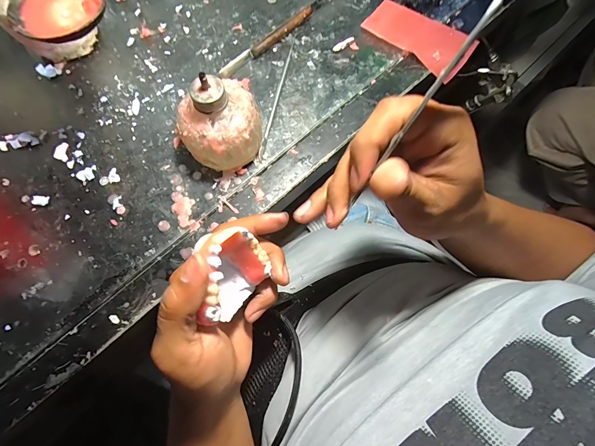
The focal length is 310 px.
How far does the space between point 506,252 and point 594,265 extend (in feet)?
0.320

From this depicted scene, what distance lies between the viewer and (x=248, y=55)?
0.346 m

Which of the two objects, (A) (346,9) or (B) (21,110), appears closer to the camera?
(B) (21,110)

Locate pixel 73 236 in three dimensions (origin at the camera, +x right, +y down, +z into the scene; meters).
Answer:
(-0.213, 0.013, 0.290)

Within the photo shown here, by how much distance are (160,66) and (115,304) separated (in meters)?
0.258

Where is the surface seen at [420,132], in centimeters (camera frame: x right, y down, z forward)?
(7.2, -5.3, 18.7)

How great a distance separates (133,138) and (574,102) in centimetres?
87.6

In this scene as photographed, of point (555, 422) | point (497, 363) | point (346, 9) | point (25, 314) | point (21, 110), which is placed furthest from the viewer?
point (346, 9)

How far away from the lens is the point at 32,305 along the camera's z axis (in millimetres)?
270

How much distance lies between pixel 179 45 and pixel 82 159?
166mm

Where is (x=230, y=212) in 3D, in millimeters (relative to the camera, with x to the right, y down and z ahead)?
(-66, -9, 304)

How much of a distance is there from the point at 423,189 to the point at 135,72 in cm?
33.2

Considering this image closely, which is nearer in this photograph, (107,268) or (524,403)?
(524,403)

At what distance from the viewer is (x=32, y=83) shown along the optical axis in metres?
0.341

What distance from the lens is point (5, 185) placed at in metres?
0.304

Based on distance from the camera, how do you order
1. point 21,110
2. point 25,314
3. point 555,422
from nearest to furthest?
point 555,422 → point 25,314 → point 21,110

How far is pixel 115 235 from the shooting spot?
0.292 metres

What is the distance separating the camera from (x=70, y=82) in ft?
1.123

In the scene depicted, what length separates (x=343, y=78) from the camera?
351 millimetres

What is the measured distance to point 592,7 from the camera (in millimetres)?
599

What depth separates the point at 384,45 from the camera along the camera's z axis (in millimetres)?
365

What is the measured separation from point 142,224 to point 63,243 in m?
0.074
